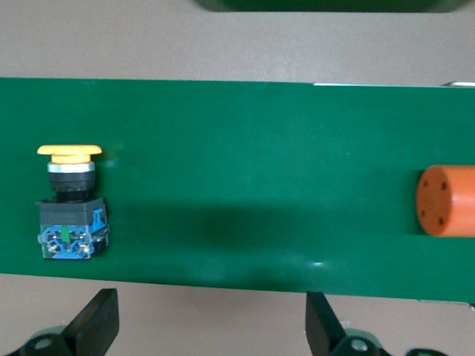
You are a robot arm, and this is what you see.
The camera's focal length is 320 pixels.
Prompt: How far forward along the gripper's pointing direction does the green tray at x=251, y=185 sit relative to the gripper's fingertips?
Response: 69 mm.

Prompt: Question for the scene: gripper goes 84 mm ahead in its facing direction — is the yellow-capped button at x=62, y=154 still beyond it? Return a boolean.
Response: False

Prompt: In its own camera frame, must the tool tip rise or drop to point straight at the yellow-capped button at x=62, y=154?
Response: Up.

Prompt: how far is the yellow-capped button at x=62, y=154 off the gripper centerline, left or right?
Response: 105 mm left.

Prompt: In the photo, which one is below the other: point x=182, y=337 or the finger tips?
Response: Point x=182, y=337.

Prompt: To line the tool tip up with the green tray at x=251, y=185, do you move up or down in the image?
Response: Up.

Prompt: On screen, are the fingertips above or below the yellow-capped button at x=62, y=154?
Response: Below.

